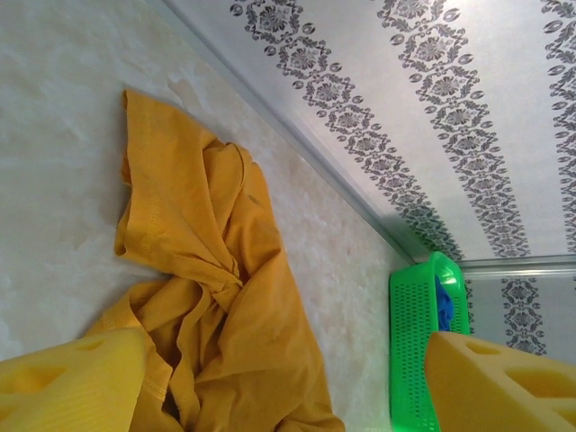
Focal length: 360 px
Question: Per the end effector's camera, does it need to go up or down to point at the cloth at (235, 364)?
Answer: down

Question: Find the left/right offset of the cloth at (235, 364) relative to the tips of the gripper.
Answer: 44 mm left

Question: Along the gripper's pointing direction, how far is the fingertip plane from the cloth at (235, 364)?
Answer: ~158 mm

